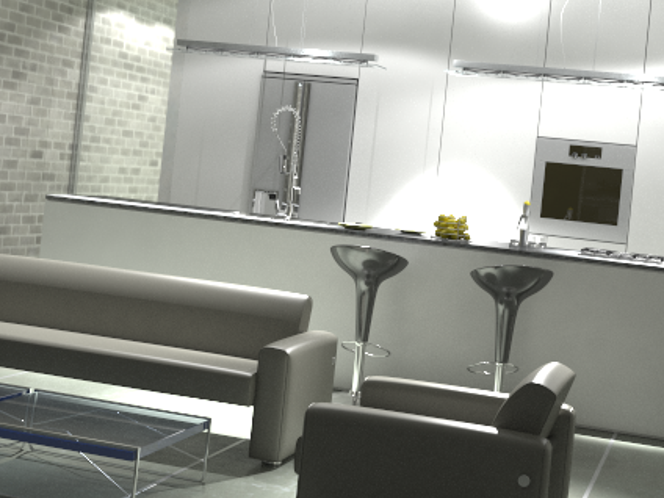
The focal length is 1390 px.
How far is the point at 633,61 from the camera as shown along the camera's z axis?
987cm

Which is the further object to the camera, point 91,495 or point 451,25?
point 451,25

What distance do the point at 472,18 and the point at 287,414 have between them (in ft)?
15.7

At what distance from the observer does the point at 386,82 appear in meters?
10.4

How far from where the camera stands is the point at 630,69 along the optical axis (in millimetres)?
9884

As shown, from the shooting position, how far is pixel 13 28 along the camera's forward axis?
34.6ft

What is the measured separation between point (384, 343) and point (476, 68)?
1892mm

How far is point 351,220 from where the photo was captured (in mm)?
10466

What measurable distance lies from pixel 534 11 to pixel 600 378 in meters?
3.12

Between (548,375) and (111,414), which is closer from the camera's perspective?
(548,375)

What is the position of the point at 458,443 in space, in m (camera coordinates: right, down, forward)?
(0.41, 0.64, 4.67)

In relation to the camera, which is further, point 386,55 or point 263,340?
point 386,55

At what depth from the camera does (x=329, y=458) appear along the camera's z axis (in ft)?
15.7

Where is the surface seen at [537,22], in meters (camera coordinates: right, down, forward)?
(1.49, -1.64, 10.05)

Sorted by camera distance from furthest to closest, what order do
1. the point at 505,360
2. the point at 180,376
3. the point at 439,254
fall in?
the point at 439,254, the point at 505,360, the point at 180,376

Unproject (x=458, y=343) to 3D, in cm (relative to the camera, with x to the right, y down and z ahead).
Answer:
(75, 56, 835)

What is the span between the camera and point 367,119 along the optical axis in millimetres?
10412

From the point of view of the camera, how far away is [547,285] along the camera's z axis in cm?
820

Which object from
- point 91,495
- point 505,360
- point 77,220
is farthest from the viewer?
point 77,220

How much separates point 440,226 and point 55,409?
3553 millimetres

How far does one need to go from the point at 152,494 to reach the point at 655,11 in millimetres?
5854

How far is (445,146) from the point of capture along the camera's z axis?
33.7 ft

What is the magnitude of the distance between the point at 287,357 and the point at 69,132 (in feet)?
19.8
